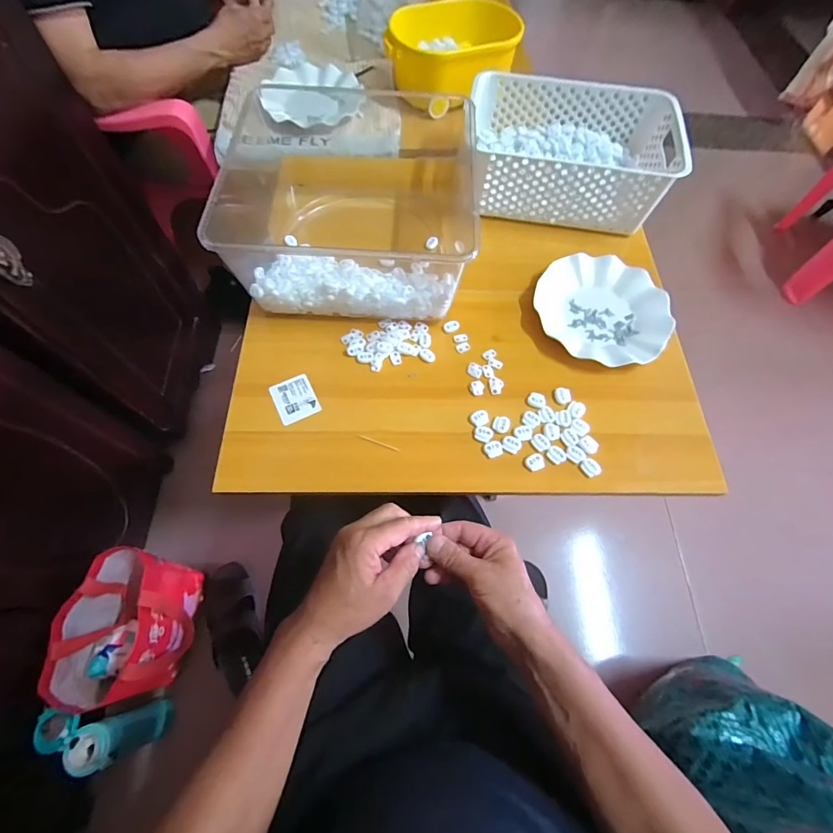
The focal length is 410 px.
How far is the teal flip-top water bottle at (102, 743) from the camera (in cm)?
68.4
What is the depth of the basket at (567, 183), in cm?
64.8
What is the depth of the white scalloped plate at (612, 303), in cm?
58.0
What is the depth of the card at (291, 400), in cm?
52.3
